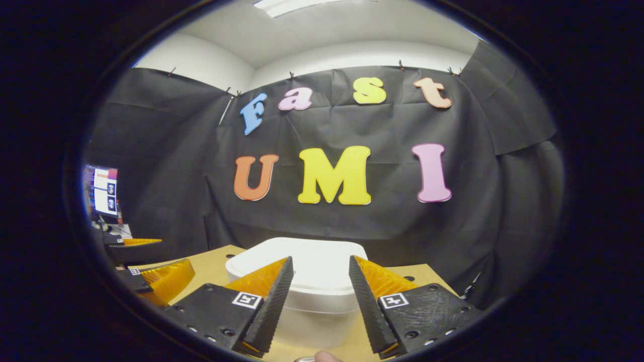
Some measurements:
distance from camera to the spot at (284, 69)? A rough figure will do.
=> 140cm.
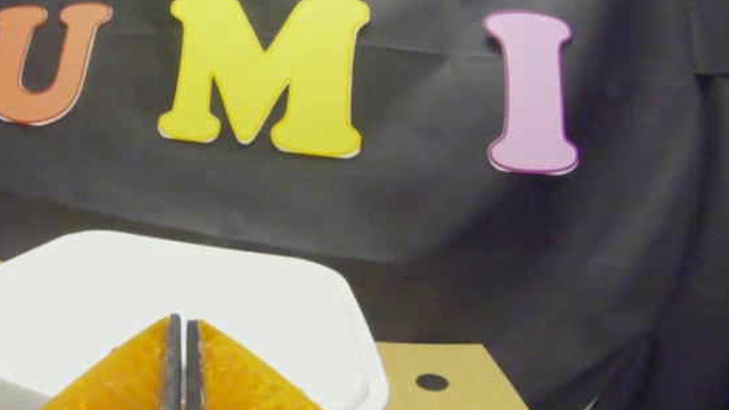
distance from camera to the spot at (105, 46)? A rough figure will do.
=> 62cm.
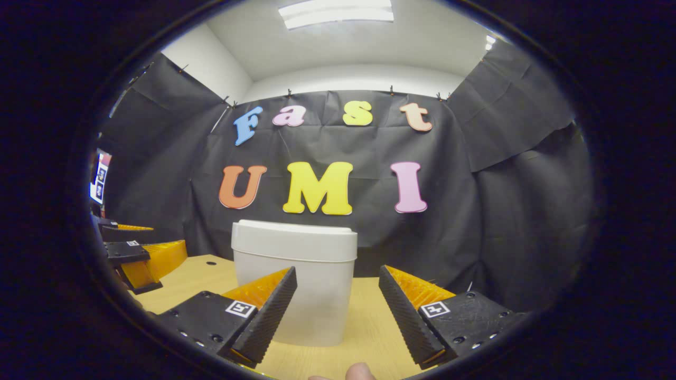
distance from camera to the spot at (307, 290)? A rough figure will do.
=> 21cm.
